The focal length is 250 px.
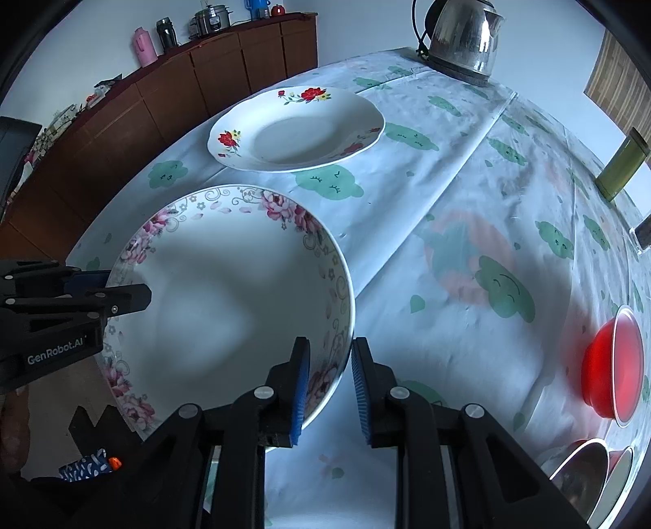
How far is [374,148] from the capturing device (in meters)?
0.225

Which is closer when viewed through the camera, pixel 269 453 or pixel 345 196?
pixel 269 453

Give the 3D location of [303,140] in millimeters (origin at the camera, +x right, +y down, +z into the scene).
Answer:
(-25, -143, 228)

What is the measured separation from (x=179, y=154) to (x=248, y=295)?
0.221 meters

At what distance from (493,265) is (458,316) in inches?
2.35

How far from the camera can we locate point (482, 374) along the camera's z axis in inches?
5.47

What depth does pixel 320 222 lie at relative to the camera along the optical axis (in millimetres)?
140

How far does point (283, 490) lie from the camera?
113 mm

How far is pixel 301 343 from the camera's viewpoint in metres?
0.111

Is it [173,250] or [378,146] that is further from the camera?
[378,146]

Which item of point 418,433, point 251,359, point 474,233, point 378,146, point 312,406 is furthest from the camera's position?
point 378,146

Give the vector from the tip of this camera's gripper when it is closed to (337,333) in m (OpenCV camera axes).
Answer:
(0.004, -0.010, -0.007)

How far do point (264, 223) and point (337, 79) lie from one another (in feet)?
1.078

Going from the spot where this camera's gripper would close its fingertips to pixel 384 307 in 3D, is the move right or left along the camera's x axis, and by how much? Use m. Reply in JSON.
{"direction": "right", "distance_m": 0.036}

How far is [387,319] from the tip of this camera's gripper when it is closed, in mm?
48

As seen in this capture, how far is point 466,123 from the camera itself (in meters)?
0.261

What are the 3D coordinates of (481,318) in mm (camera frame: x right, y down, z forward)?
(111, 28, 155)

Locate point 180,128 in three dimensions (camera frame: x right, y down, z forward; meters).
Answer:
(-1.045, -1.070, 1.297)

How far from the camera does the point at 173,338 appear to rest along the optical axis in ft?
0.483

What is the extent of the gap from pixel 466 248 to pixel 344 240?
10.0 centimetres

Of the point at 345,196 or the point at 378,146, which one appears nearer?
the point at 345,196

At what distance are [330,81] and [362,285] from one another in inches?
13.73

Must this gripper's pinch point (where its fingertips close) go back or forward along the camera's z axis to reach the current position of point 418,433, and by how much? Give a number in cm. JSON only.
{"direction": "back", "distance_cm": 7.2}

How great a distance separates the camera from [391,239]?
0.181m

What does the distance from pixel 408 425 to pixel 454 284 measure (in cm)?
13.2

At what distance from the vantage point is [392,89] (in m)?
0.294

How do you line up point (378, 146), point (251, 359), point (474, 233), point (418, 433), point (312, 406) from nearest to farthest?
point (418, 433) < point (312, 406) < point (251, 359) < point (474, 233) < point (378, 146)
